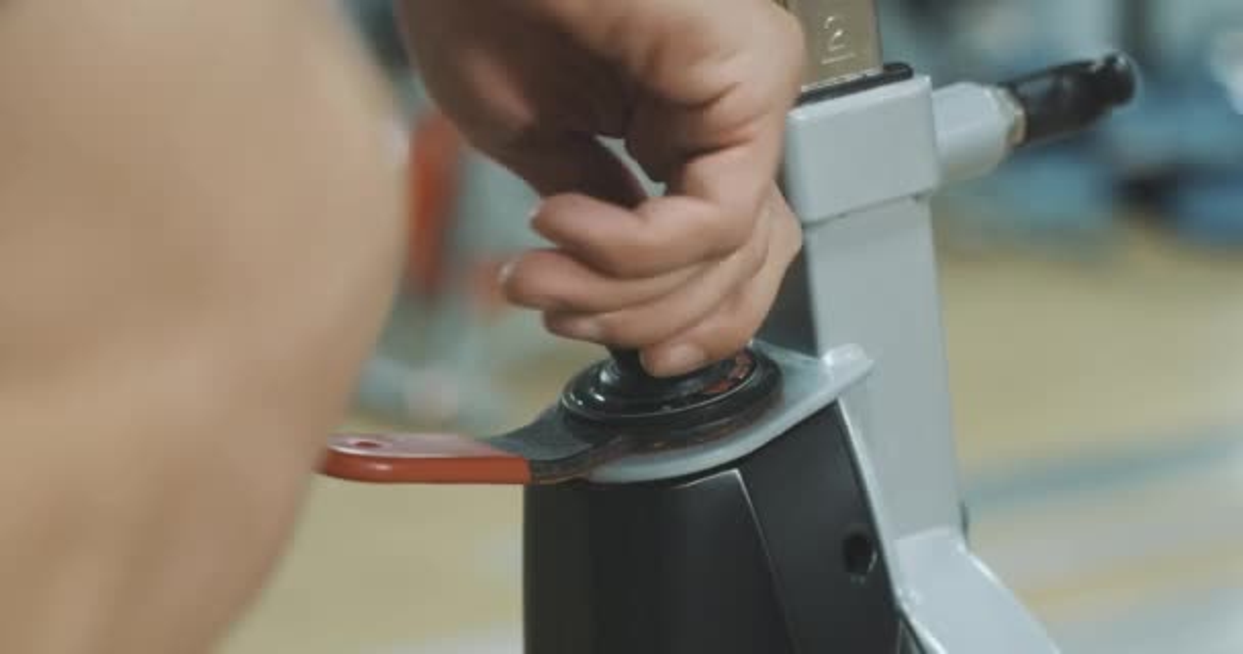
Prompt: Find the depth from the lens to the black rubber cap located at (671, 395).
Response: approximately 80.8 cm

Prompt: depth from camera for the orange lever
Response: approximately 77.4 cm

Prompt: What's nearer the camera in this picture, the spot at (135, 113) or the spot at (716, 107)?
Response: the spot at (135, 113)

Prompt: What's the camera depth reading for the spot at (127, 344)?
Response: approximately 54.6 cm

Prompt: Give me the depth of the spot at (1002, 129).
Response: approximately 90.7 cm

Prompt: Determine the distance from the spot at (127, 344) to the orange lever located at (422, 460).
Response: approximately 23.5 cm

